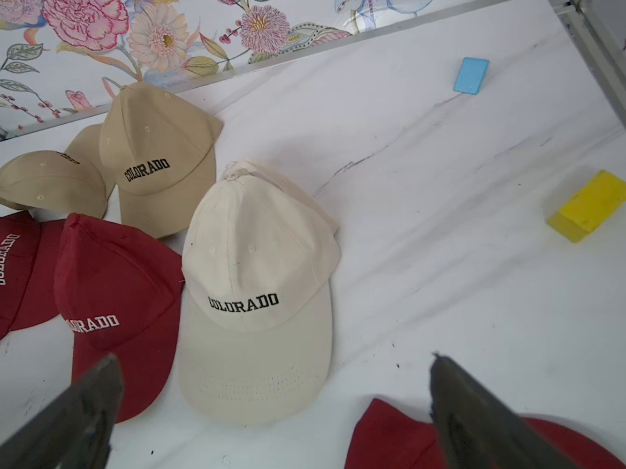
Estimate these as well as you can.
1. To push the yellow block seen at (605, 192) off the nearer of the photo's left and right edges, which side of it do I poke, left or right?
left
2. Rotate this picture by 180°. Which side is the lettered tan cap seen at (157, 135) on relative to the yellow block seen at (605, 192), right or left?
right
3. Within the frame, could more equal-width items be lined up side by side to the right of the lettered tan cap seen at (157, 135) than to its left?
yes
